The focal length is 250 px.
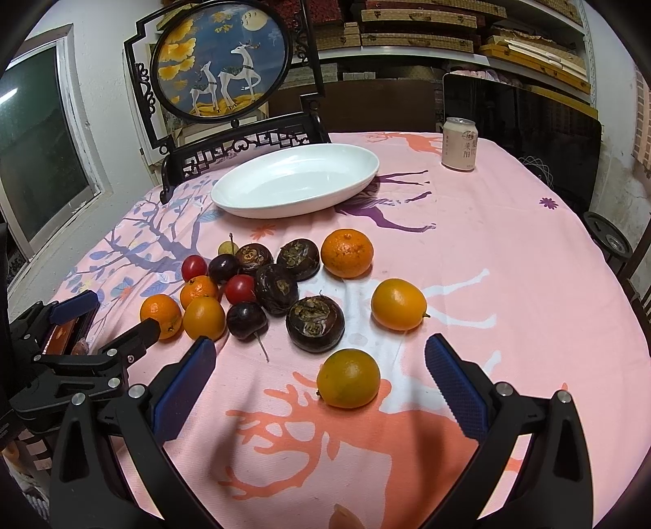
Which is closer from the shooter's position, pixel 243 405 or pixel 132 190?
pixel 243 405

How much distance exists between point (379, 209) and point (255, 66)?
1.348 feet

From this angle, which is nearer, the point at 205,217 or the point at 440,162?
the point at 205,217

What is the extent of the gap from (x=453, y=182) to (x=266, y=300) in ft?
1.06

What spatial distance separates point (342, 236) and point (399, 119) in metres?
1.06

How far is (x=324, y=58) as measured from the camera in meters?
0.88

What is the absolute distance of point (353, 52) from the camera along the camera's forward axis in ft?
2.72

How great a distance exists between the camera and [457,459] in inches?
3.80

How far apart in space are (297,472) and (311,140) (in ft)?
1.88

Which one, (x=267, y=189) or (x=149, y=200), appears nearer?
(x=267, y=189)

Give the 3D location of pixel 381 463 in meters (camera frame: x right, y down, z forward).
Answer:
(0.034, 0.112, 0.106)

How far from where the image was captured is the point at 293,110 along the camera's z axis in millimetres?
1071

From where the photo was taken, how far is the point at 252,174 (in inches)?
16.41

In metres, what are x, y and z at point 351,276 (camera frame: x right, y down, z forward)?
(0.025, 0.009, 0.213)

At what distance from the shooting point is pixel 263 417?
0.14 m

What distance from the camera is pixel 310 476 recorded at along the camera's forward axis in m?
0.10

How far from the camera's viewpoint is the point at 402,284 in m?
0.17

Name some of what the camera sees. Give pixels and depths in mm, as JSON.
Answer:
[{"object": "orange", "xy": [349, 379], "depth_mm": 125}, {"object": "drink can", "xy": [459, 143], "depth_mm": 337}]
